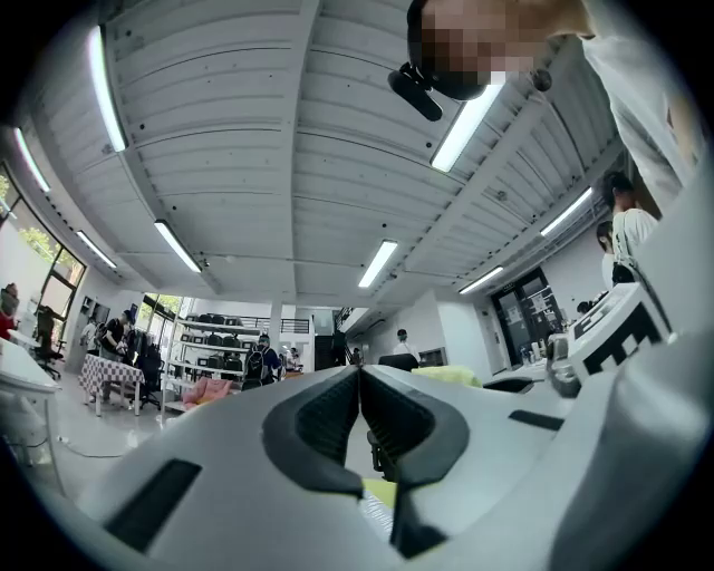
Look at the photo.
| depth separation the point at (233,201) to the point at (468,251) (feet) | 4 |
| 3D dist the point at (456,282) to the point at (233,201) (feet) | 16 |
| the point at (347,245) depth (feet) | 9 |
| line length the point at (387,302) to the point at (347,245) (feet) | 8 |
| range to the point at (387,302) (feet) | 15 |
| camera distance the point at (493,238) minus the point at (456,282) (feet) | -5 |
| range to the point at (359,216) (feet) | 7 |
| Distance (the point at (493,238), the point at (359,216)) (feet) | 8 |
